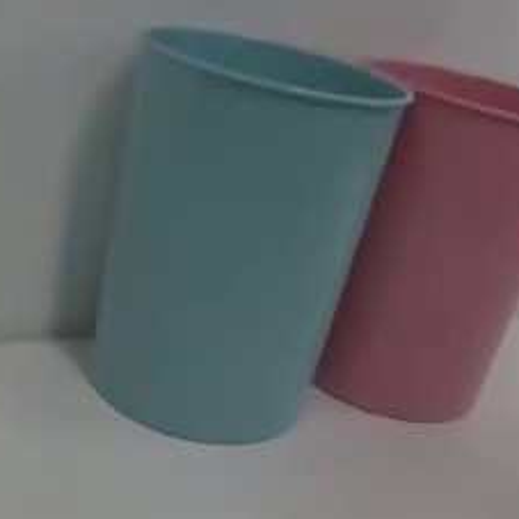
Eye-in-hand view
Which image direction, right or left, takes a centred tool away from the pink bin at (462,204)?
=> left
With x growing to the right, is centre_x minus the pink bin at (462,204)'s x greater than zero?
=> no
